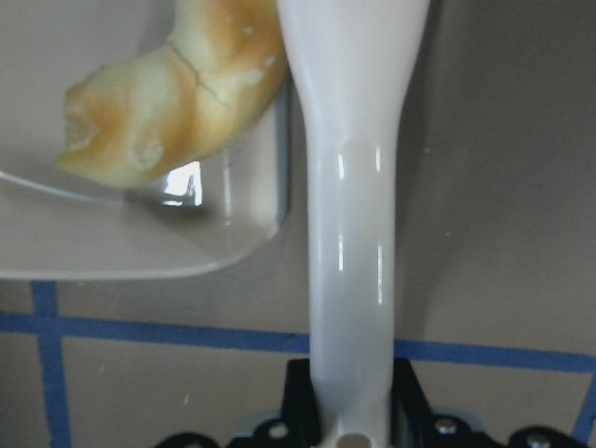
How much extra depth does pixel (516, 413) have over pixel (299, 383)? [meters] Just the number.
0.075
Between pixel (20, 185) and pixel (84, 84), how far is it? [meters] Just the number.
0.054
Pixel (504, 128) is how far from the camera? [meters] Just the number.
0.168
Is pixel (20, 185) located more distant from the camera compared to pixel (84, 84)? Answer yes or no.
yes
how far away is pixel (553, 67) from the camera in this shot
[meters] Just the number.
0.160
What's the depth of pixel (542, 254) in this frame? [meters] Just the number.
0.186
